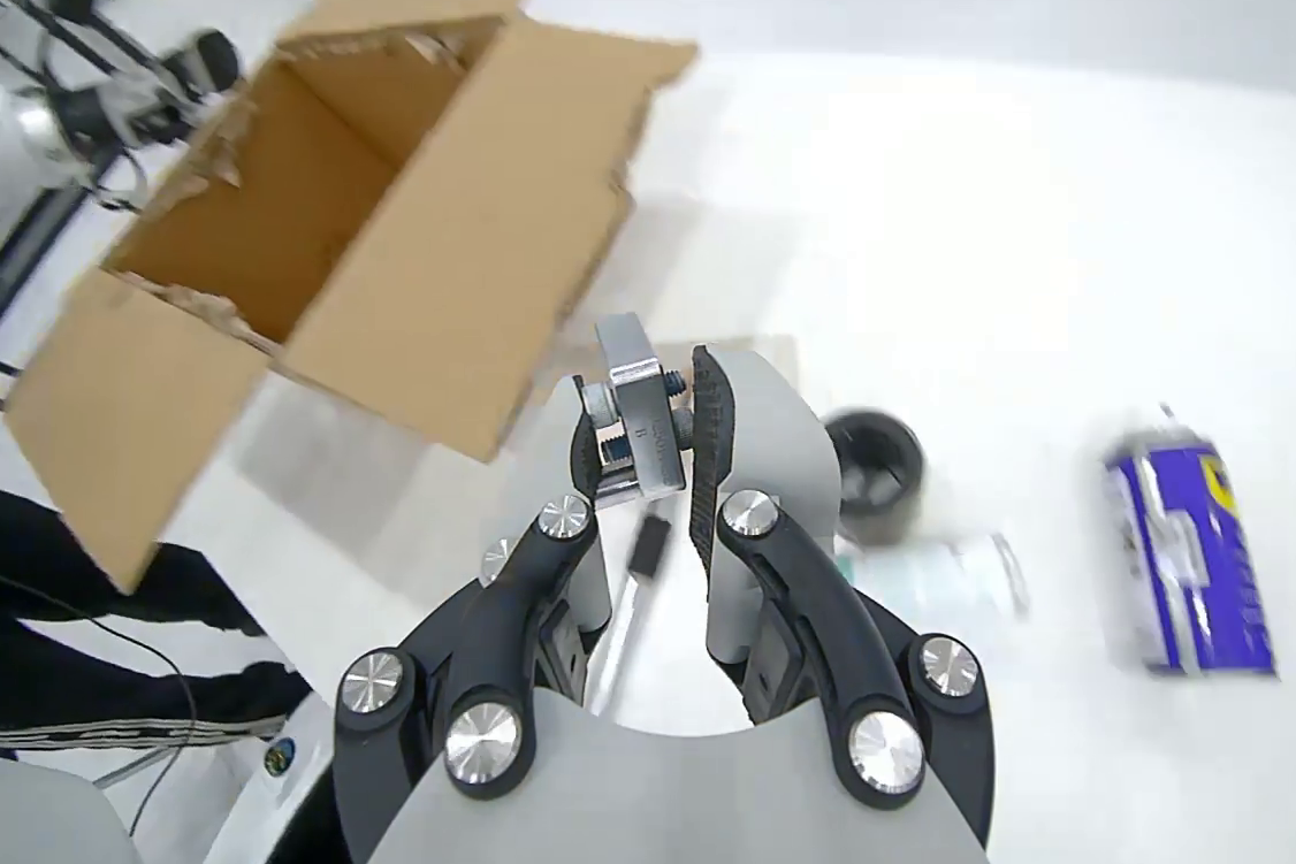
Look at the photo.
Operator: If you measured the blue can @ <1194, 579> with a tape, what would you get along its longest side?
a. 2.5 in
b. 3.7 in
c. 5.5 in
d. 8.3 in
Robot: b
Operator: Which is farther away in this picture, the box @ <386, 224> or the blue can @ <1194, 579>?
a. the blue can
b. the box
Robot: b
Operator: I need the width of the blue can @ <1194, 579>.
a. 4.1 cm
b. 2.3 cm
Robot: a
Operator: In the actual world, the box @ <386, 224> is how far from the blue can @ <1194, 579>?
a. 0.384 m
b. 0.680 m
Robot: a
